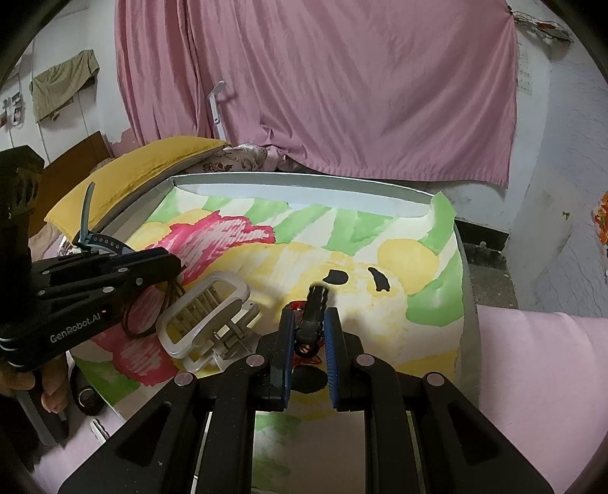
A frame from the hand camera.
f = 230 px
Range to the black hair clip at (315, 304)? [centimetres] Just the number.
13.5
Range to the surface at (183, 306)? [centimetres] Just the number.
12.5
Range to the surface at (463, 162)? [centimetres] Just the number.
85.9
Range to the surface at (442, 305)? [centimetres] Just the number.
13.4
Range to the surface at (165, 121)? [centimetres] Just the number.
123.8
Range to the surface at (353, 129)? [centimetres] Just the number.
99.1
